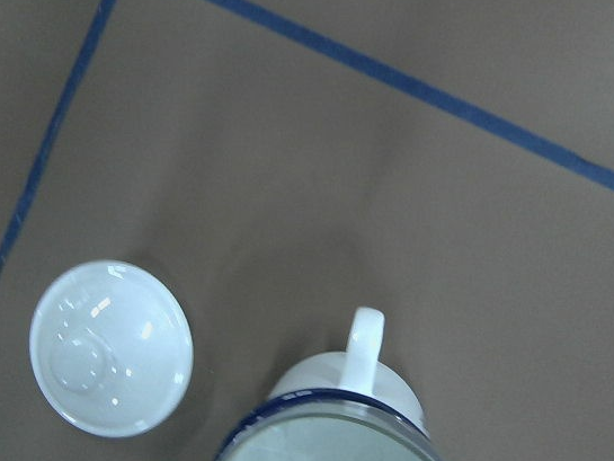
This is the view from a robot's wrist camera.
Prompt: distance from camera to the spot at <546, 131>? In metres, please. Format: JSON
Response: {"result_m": 0.295}

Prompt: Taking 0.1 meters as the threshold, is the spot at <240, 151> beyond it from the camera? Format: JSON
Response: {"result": true}

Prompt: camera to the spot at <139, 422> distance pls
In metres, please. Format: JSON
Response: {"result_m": 0.316}

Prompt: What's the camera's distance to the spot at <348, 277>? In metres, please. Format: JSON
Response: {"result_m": 0.315}

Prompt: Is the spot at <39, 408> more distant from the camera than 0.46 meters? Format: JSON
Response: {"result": false}

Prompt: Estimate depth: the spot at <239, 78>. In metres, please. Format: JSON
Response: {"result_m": 0.324}

